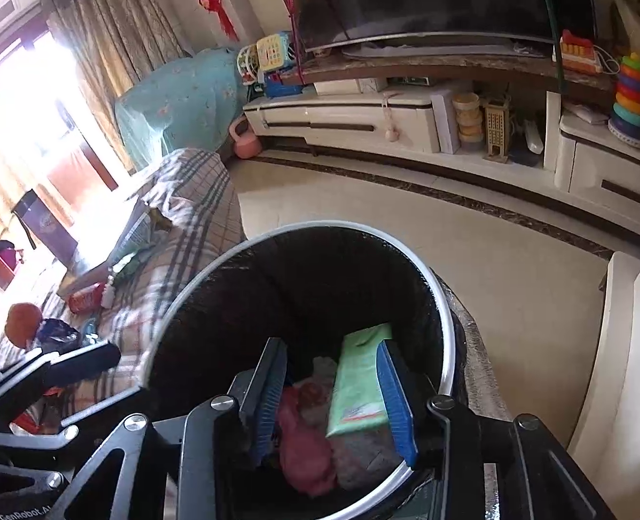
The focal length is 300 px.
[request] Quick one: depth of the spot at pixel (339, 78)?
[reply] I'd say 98.8 cm.
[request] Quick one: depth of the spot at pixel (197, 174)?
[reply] I'd say 53.5 cm.
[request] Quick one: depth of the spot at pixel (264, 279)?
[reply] I'd say 24.6 cm.
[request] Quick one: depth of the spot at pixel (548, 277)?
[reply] I'd say 60.7 cm.
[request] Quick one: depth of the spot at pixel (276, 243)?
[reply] I'd say 23.1 cm.
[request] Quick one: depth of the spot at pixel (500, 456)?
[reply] I'd say 5.8 cm.
